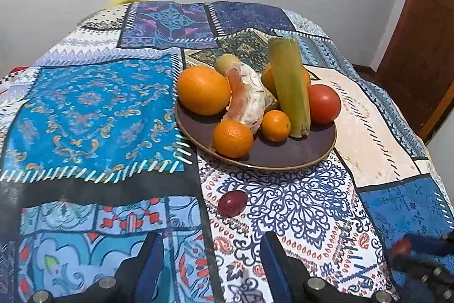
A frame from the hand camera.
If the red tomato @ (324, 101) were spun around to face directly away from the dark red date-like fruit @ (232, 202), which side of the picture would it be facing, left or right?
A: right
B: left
A: right
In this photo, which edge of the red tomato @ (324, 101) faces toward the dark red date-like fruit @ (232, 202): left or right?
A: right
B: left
B: left
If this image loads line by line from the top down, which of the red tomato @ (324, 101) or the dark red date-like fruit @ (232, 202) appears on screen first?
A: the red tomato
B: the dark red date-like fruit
A: the red tomato
